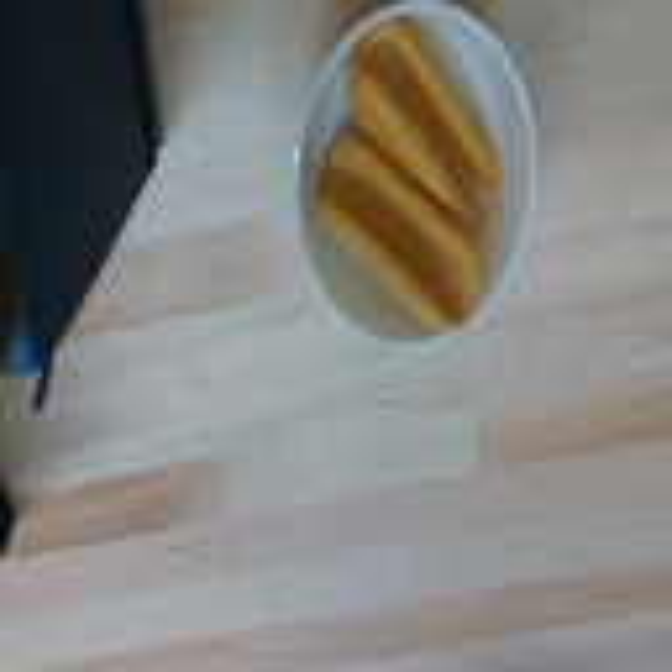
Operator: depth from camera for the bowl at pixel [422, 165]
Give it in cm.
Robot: 30.1 centimetres
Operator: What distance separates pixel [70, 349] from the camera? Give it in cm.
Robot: 36.9 centimetres
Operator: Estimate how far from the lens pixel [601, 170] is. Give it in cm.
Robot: 34.1 centimetres
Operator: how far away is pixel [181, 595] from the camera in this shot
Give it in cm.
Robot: 43.1 centimetres
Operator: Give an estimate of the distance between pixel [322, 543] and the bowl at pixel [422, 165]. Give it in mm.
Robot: 204 millimetres
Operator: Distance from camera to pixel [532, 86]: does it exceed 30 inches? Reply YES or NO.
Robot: NO
